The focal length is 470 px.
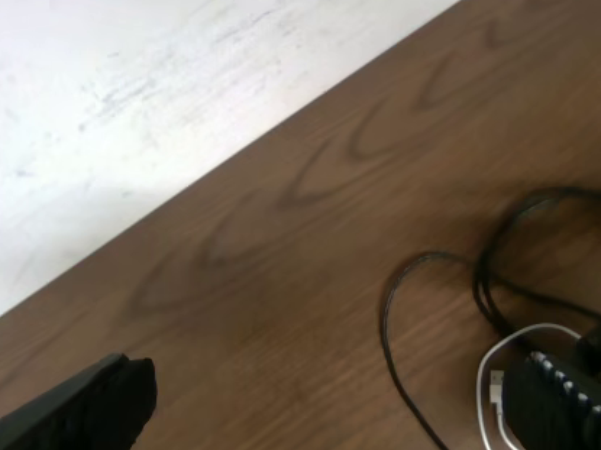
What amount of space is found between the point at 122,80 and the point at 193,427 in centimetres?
32.2

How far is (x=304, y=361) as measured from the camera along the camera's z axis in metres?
0.433

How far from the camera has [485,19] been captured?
597 millimetres

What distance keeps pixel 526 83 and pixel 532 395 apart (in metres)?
0.533

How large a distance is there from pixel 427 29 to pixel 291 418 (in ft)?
1.665

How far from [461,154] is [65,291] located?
1.514ft

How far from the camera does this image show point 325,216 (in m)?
0.505

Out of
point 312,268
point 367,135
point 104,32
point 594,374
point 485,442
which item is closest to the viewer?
point 594,374

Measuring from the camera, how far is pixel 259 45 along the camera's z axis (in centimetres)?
49.8

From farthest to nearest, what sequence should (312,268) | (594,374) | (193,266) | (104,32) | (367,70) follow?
(367,70), (193,266), (312,268), (104,32), (594,374)

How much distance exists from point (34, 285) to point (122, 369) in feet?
1.701

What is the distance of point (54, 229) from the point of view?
0.506 m

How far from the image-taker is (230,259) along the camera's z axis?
506 mm

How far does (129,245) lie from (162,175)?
0.290 ft

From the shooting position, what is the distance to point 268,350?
17.56 inches

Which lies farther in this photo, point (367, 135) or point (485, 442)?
point (367, 135)

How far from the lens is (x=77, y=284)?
1.764 ft

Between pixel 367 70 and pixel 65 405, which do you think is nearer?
pixel 65 405

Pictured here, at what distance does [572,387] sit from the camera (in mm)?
77

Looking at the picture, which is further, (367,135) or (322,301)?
(367,135)

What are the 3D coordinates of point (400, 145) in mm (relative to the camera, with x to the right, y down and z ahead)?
(114, -91, 528)

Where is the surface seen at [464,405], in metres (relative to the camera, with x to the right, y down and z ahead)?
(0.135, 0.149, 0.381)

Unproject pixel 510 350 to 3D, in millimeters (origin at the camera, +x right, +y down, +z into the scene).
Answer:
(180, 108, 393)
